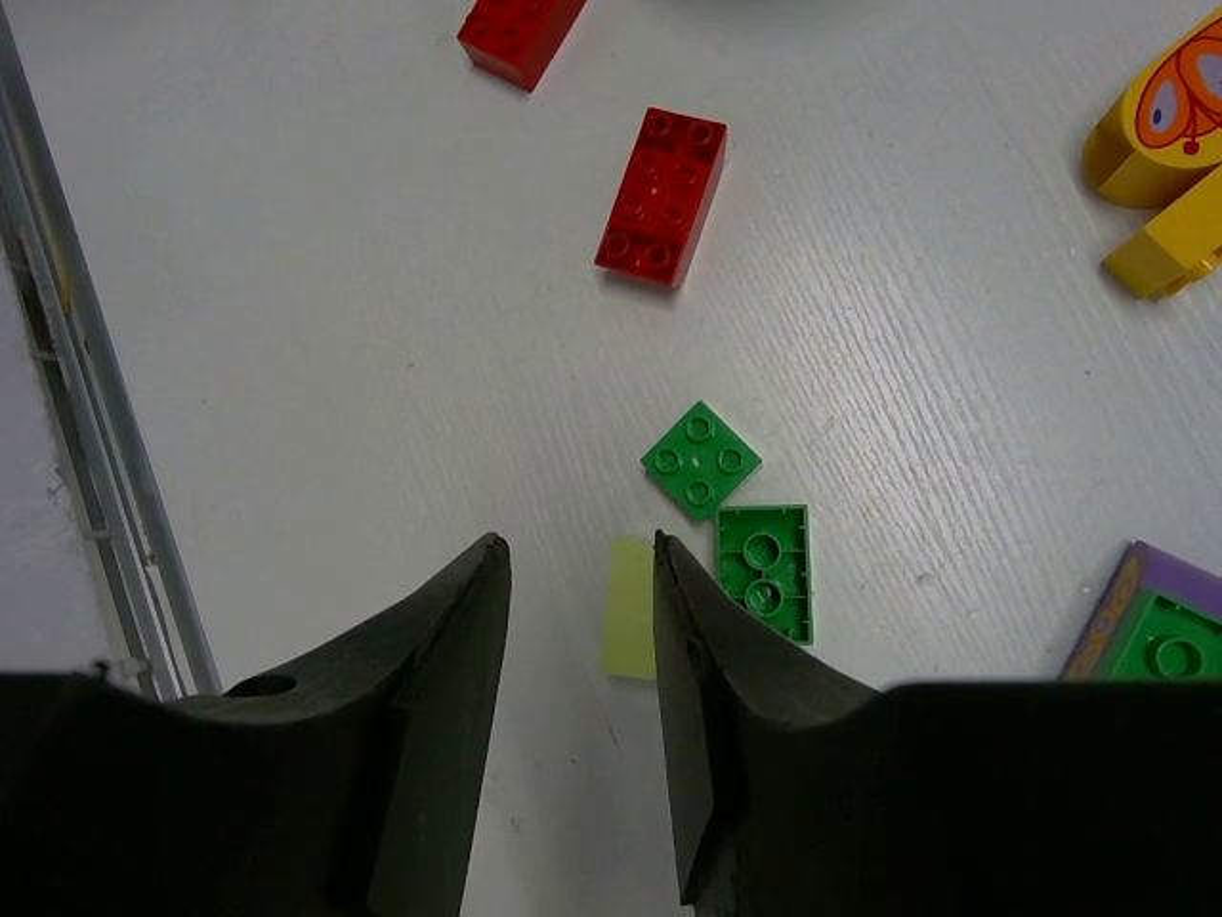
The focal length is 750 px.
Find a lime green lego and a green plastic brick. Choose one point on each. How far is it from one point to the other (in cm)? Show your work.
Lime green lego: at (631, 597), depth ≈ 25.8 cm
Green plastic brick: at (697, 463), depth ≈ 26.5 cm
Difference across the image ≈ 5.2 cm
Depth difference = 26.5 − 25.8 = 0.7 cm
Total distance = √(difference across the image² + depth difference²) = √(5.2² + 0.7²) = 5.2 cm
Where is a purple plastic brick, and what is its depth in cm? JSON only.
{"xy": [1148, 568], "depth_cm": 23.5}
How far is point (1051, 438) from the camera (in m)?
0.261
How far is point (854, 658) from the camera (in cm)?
26.9
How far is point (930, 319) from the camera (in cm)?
27.2
